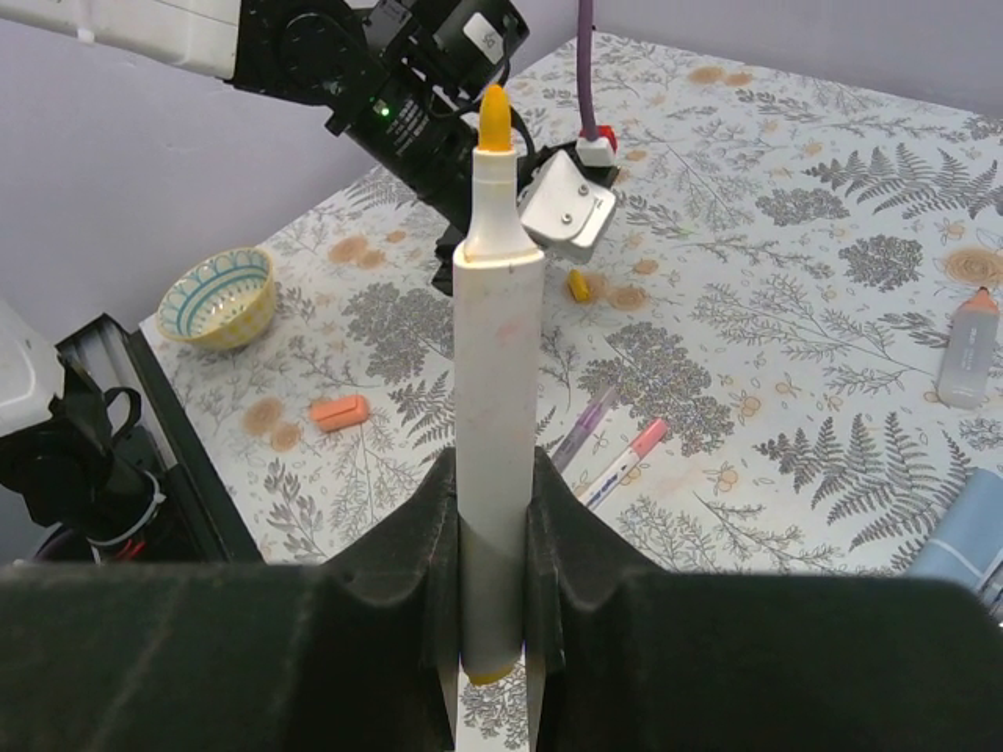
- If a horizontal line swept down the image from its top edge, which would it touch first, the yellow-orange cap at (496,110) or the purple pen at (590,419)?
A. the purple pen
B. the yellow-orange cap
- B
- Would `dist(the purple pen at (590,419)) > dist(the yellow-orange cap at (496,110))` evaluate to true, with dist measured from the camera?
A. no
B. yes
- B
